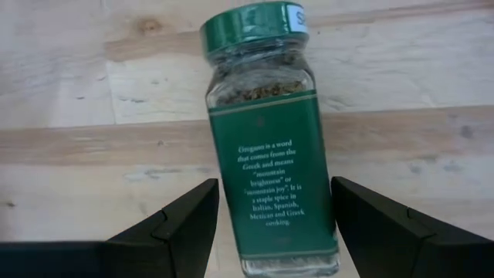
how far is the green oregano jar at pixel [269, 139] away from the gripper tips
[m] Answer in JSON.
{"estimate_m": 0.026}
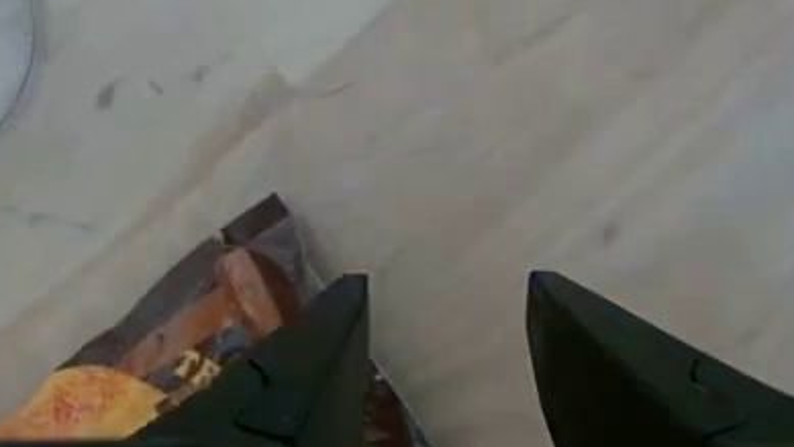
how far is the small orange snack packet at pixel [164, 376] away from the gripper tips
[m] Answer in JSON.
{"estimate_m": 0.052}
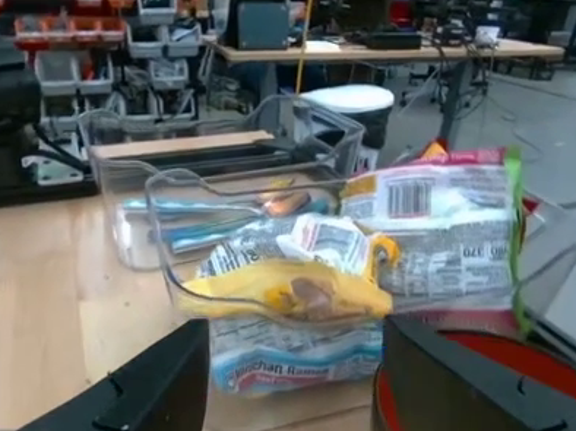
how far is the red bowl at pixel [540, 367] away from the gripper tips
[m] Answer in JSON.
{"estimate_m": 0.194}
